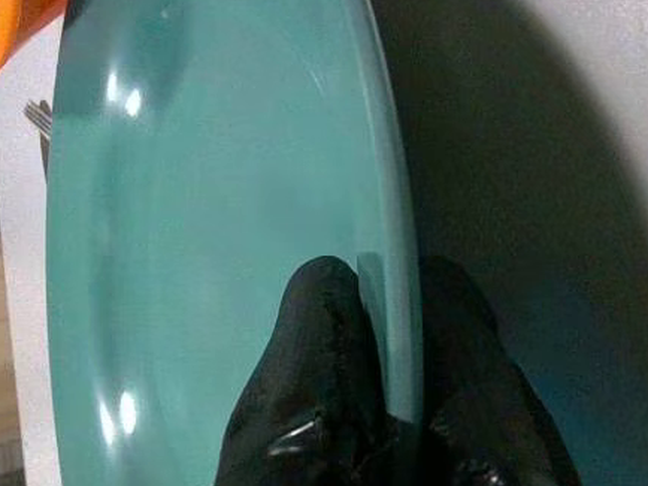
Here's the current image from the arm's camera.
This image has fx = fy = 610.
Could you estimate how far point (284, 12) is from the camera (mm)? around 112 mm
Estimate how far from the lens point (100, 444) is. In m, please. around 0.211 m
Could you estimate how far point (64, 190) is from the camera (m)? around 0.213 m
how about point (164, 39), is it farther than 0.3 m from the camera nope
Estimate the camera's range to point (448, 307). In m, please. around 0.075 m
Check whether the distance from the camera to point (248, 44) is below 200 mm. yep
